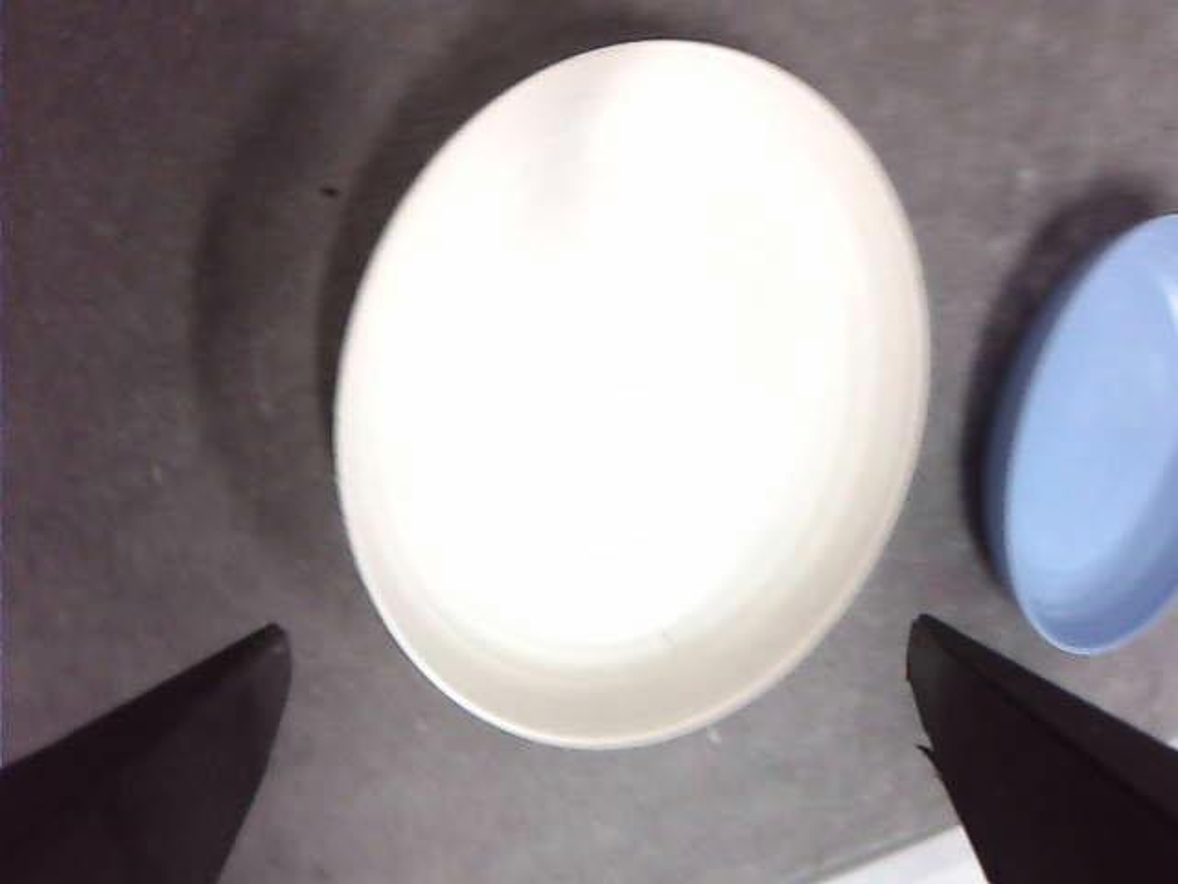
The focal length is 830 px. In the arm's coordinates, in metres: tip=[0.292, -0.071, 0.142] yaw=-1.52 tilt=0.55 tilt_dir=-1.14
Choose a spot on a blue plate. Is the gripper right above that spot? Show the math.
Blue plate: at (1081, 483)
Where the gripper would land: (395, 498)
Offset right in the picture ≈ 0.321 m
Offset up in the picture ≈ -0.035 m
Picture right, in the arm's axes = (cos(yaw), sin(yaw)) = (cos(-1.52), sin(-1.52)) = (0.051, -0.999)
Picture up, in the arm's axes = (-sin(yaw), cos(yaw)) = (0.999, 0.051)
Move = offset right · picture right + offset up · picture up = 0.321 · (0.051, -0.999) + (-0.035) · (0.999, 0.051) = (-0.019, -0.322) m
Target = tip + move = (0.292, -0.071) + (-0.019, -0.322) = (0.273, -0.393) m
Length of the move = √((-0.019)² + (-0.322)²) = 0.323 m
Lined up (within 0.02 m)? 0.323 ≥ 0.02, so no
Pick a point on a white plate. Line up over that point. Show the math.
White plate: at (635, 367)
Where the gripper would land: (395, 498)
Offset right in the picture ≈ 0.081 m
Offset up in the picture ≈ 0.030 m
Picture right, in the arm's axes = (cos(yaw), sin(yaw)) = (cos(-1.52), sin(-1.52)) = (0.051, -0.999)
Picture up, in the arm's axes = (-sin(yaw), cos(yaw)) = (0.999, 0.051)
Move = offset right · picture right + offset up · picture up = 0.081 · (0.051, -0.999) + 0.030 · (0.999, 0.051) = (0.034, -0.079) m
Target = tip + move = (0.292, -0.071) + (0.034, -0.079) = (0.326, -0.150) m
Length of the move = √(0.034² + (-0.079)²) = 0.086 m
Lined up already (within 0.02 m)? 0.086 ≥ 0.02, so no
